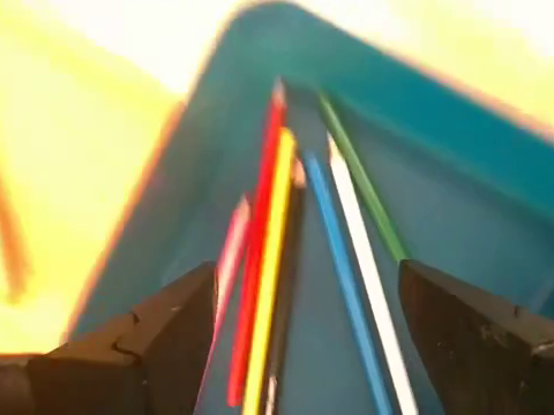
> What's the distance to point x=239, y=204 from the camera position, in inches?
approx. 7.8 in
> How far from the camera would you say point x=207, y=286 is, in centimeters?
approx. 9.2 cm
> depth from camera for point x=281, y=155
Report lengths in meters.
approx. 0.190 m
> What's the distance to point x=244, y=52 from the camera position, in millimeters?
approx. 194 mm
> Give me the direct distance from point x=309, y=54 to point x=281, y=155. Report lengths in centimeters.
approx. 5.3 cm
